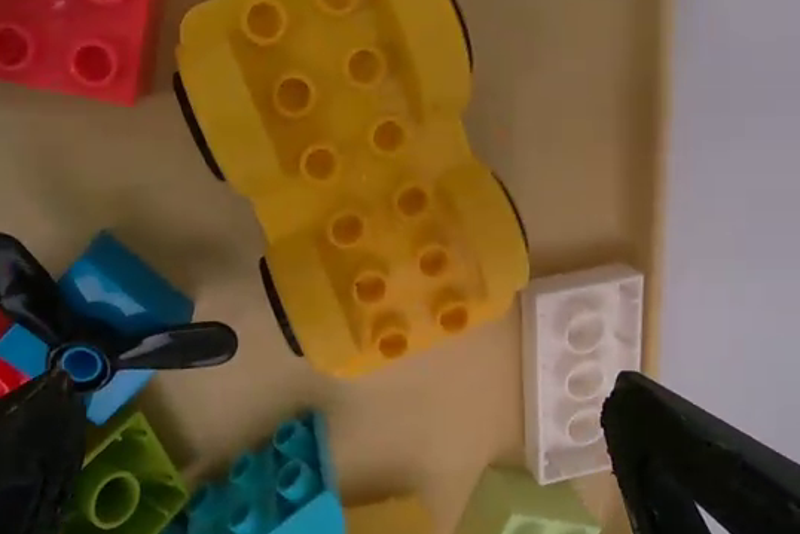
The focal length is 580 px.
In 'the white brick at <585, 374> is ___ the camera than the red brick at <69, 8>', which phrase, closer to or farther from, would make the sentence right?
=> Farther from
For someone being photographed and looking back at this camera, is the light green block at <525, 513> on their left or right?
=> Left
Shifting the white brick at <585, 374> which way, right or left in the camera view, would widen the horizontal gap between it and the red brick at <69, 8>?
=> Right
Would pushing the white brick at <585, 374> away from the red brick at <69, 8> send it rightward in this image?
=> Yes
If the red brick at <69, 8> and the white brick at <585, 374> swapped places, would the red brick at <69, 8> end up farther from the camera than it is now?
=> Yes
If you pan a magnifier downward starting at the photo's top edge, which of the light green block at <525, 513> or the white brick at <585, 374> does it pass over first?
=> The white brick
